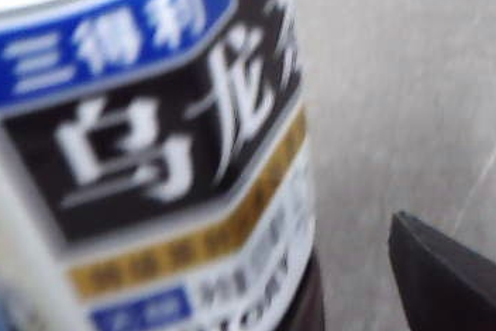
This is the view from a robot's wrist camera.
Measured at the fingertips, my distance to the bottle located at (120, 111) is 5.9 centimeters.
